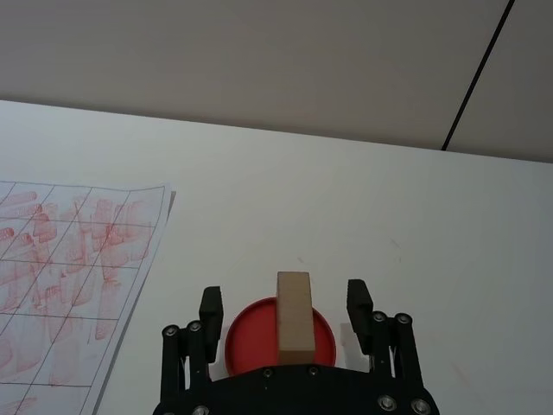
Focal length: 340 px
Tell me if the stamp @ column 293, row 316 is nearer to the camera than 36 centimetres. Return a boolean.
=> true
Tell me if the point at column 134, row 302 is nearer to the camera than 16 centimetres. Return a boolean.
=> false
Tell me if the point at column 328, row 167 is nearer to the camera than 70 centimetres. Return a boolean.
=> true
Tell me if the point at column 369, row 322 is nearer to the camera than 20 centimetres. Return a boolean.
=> true
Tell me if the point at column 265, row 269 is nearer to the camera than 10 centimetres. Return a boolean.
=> false
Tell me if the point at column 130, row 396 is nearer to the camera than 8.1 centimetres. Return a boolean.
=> false
